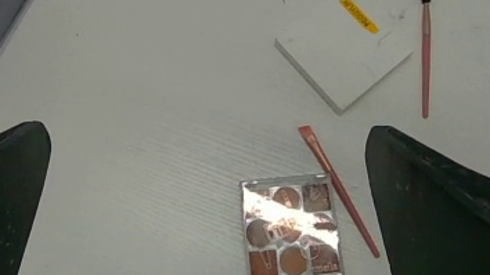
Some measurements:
Query: Turning the picture 90 degrees clockwise into portrait, which half would hold the pink brush at pixel [425, 49], the top or bottom? Answer in JSON.
Result: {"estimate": "bottom"}
Query: To put the brown eyeshadow palette at pixel [291, 228] on the opposite side of the pink brush at pixel [425, 49] in the camera's view, should it be moved left or right? Answer in JSON.
Result: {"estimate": "right"}
